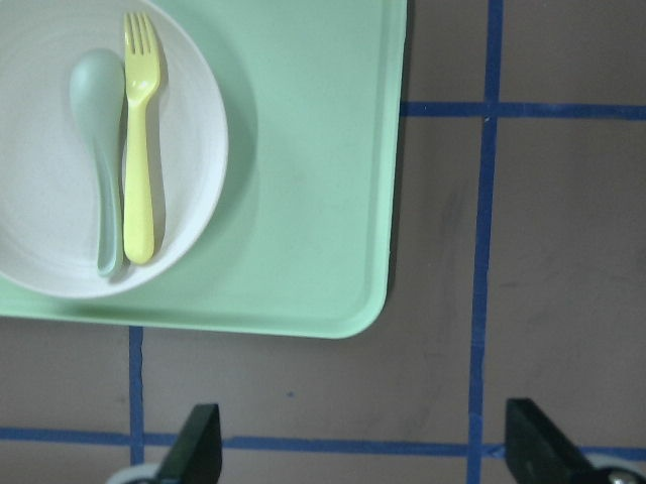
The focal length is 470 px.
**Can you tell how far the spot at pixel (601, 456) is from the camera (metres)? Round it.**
0.33 metres or so.

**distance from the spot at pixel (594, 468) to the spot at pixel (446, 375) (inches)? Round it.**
It's about 9 inches.

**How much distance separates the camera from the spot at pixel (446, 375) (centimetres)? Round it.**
Looks like 33 centimetres.

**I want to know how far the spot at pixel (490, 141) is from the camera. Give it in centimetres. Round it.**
Roughly 32 centimetres from the viewpoint.

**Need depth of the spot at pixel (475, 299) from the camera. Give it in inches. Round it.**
The spot at pixel (475, 299) sits about 13 inches away.

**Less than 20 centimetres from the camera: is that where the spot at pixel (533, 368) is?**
nope

